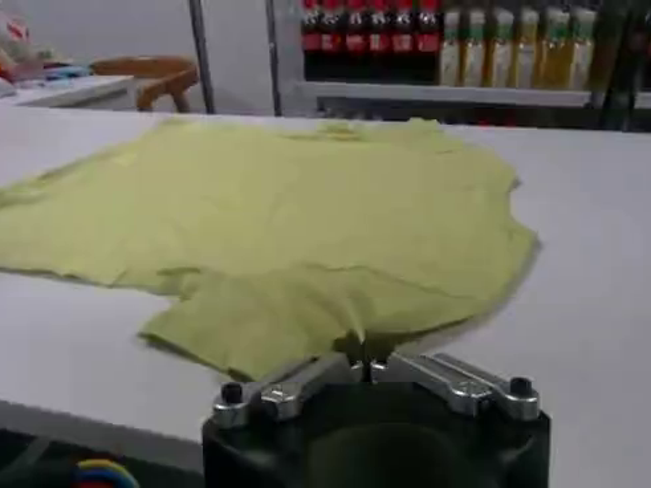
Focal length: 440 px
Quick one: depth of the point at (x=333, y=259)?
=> Roughly 0.326 meters
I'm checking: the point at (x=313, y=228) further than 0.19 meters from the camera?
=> Yes
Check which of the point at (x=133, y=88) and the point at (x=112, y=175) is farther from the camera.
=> The point at (x=133, y=88)
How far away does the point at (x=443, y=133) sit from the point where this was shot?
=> Roughly 0.621 meters
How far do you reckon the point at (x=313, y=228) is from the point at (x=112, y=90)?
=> Roughly 1.004 meters
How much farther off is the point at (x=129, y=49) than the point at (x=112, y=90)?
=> Roughly 1.042 meters
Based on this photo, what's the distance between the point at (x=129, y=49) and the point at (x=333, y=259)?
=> Roughly 2.294 meters
